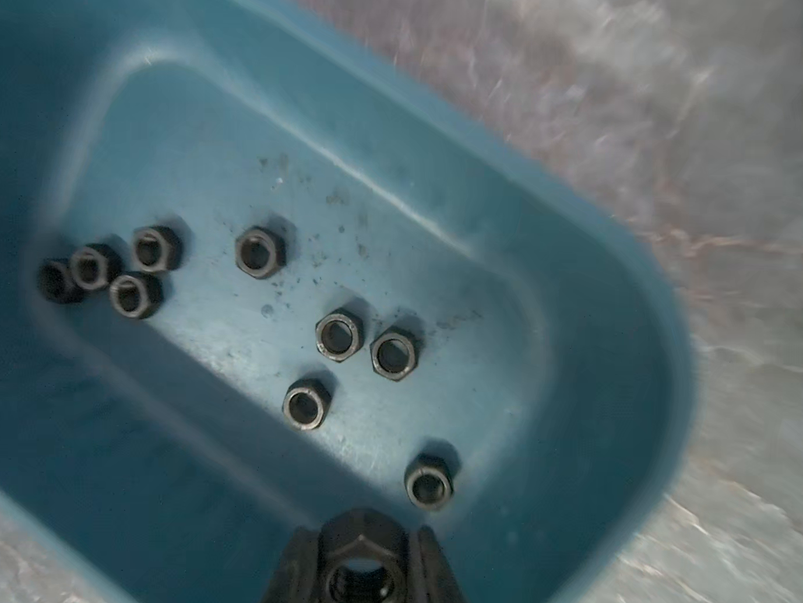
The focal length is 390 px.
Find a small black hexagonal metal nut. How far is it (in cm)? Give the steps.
Pixel: (134, 290)
Endpoints: (109, 295), (162, 295)
Span in the image = 162 - 109 = 53 px
True span ~ 2.2 cm
Distance = focal length * true span / span in the image = 390 * 2.2 / 53 = 16.2 cm
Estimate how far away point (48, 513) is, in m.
0.14
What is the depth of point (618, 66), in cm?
13.6
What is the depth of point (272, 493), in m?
0.18
